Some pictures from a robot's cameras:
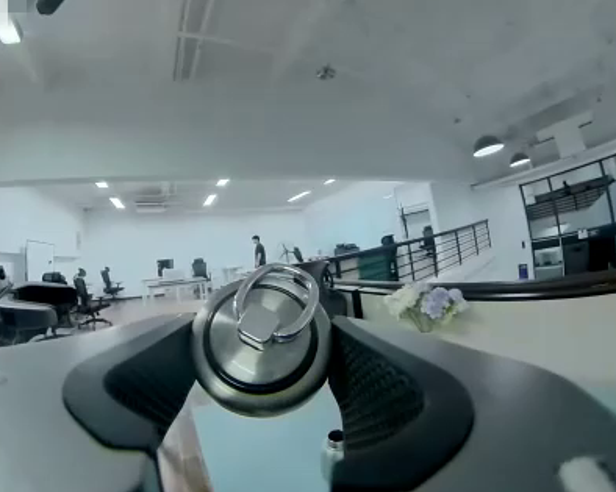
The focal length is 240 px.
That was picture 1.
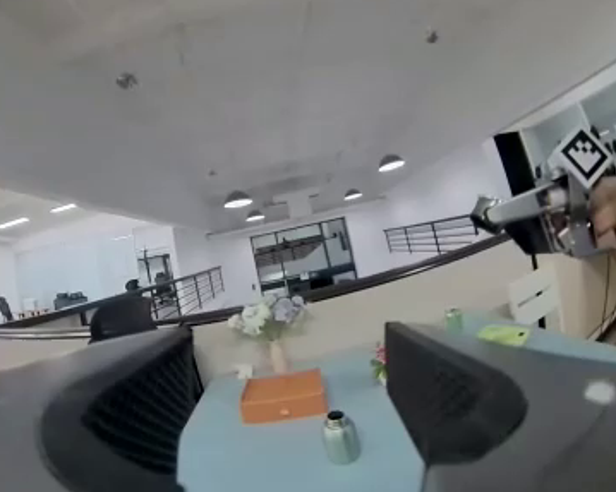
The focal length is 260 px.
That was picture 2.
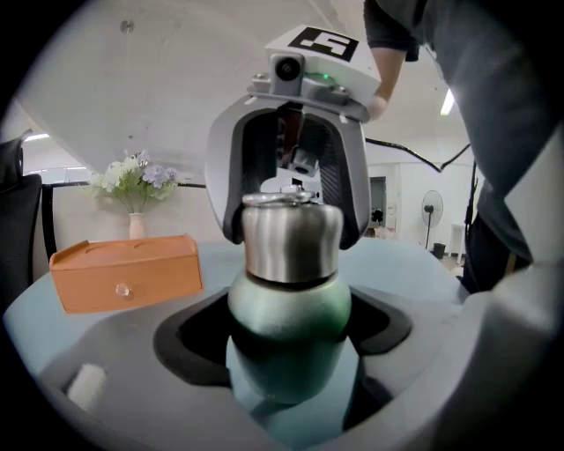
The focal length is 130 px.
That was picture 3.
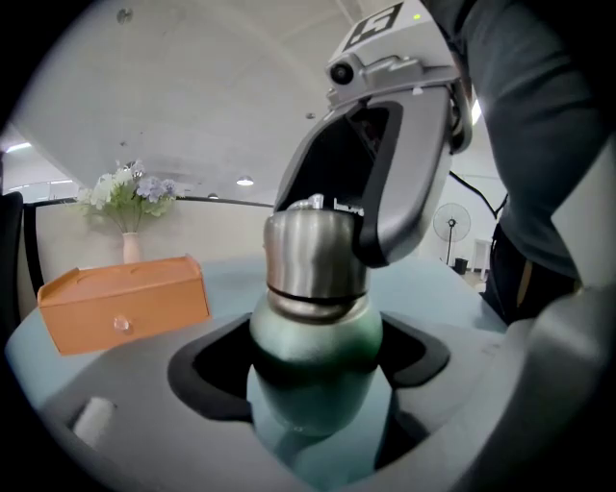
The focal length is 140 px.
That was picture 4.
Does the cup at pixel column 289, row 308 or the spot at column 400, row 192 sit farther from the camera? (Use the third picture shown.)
spot at column 400, row 192
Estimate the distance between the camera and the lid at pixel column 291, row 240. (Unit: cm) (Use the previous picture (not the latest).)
6
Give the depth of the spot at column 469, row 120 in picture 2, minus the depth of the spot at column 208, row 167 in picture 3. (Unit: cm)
385
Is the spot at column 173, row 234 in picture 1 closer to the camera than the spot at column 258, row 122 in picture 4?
no
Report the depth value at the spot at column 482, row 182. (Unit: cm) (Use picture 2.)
432
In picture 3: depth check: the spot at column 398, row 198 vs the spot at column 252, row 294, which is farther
spot at column 398, row 198
